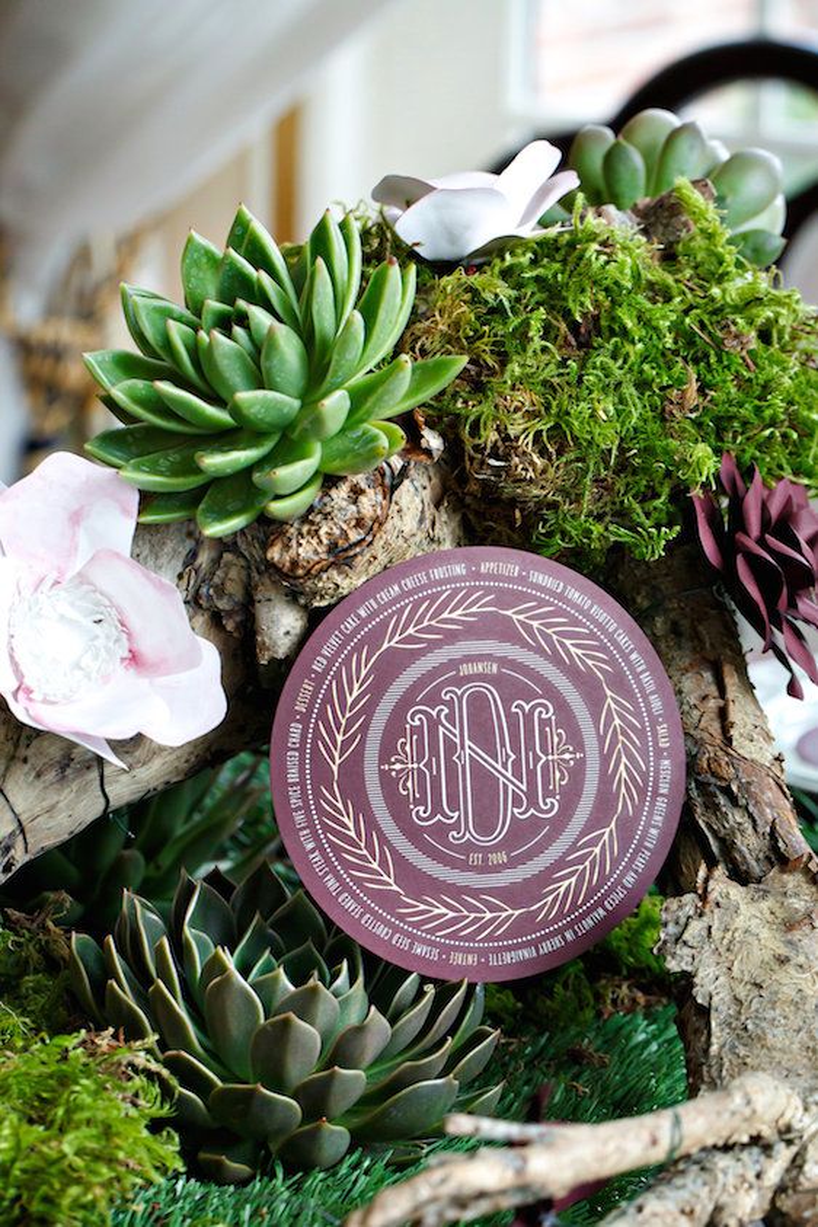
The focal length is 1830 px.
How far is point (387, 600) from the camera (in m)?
0.499
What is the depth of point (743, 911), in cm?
48.3
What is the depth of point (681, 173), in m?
0.558
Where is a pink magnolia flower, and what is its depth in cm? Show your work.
Location: (475, 204)
Edges: (390, 224), (578, 179)
Span in pixels = √((578 - 390)² + (224 - 179)²) = 193 px
Real span ≈ 5.4 cm
Distance = focal length · real span / span in pixels = 1830 · 5.4 / 193 = 51.2 cm
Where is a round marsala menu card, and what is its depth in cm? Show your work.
Location: (478, 763)
Edges: (466, 975), (489, 550)
Span in pixels = √((489 - 466)² + (975 - 550)²) = 426 px
Real span ≈ 11.7 cm
Distance = focal length · real span / span in pixels = 1830 · 11.7 / 426 = 50.3 cm
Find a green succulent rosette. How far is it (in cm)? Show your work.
Location: (283, 1026)
Edges: (73, 942), (492, 1108)
Span in pixels = √((492 - 73)² + (1108 - 942)²) = 451 px
Real span ≈ 11.5 cm
Distance = focal length · real span / span in pixels = 1830 · 11.5 / 451 = 46.7 cm
